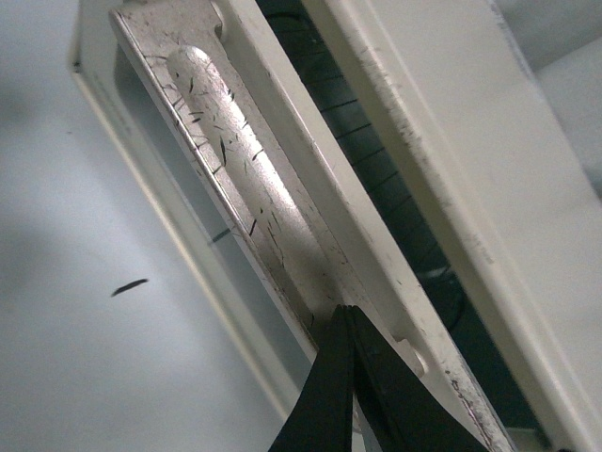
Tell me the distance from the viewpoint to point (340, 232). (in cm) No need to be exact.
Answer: 10 centimetres
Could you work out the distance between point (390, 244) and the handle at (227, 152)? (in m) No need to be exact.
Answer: 0.05 metres
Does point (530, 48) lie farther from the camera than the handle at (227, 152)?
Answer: yes
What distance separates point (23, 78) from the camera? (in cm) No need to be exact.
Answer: 24 centimetres
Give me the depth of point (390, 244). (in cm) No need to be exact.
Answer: 10 centimetres
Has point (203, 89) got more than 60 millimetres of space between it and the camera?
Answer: yes
